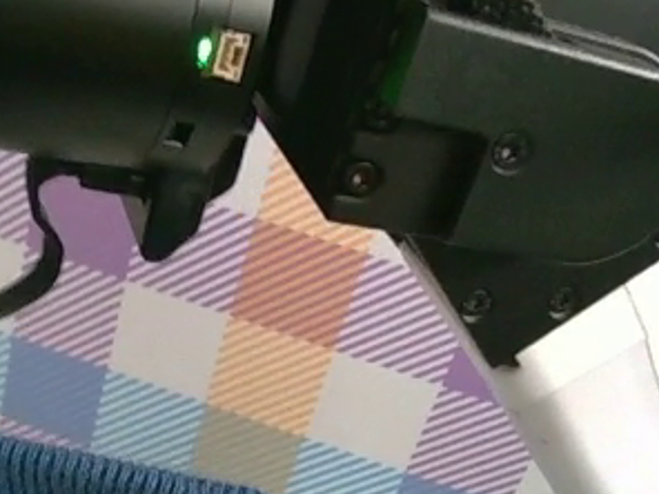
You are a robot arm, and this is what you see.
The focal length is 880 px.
### Give the depth of point x=34, y=10 relative to the camera. (Unit: centimeters)
Around 11.3cm.

### Give the depth of point x=188, y=399 relative to the camera. (Unit: centimeters)
Around 72.7cm.

### Give the depth of point x=651, y=314 relative to the camera. (Unit: centimeters)
Around 17.2cm.

### Give the depth of point x=562, y=403 relative to the camera. (Unit: centimeters)
Around 18.0cm.

### Give the depth of point x=412, y=334 relative to the camera. (Unit: centimeters)
Around 67.4cm.

### Give the depth of point x=14, y=143 relative to the camera. (Unit: centimeters)
Around 12.7cm.

### Report the depth value at point x=176, y=168. (Unit: centimeters)
Around 13.7cm.

